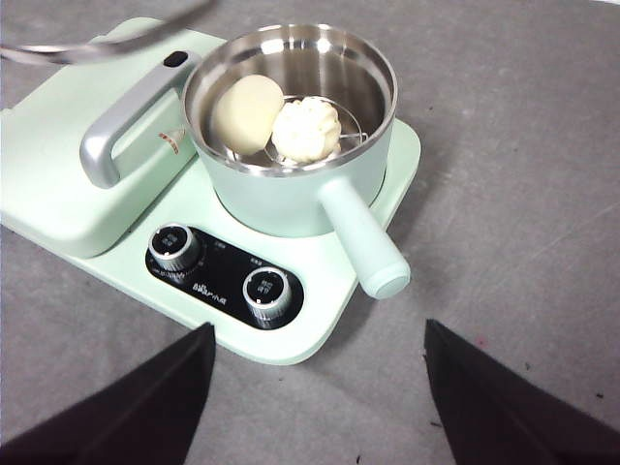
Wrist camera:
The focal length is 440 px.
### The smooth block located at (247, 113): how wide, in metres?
~0.064 m

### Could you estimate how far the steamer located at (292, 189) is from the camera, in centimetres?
~29.5 cm

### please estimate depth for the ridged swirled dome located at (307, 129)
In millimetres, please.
~332 mm

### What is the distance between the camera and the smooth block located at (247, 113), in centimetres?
~33.6 cm

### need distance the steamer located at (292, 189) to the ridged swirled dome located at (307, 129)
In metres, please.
~0.062 m

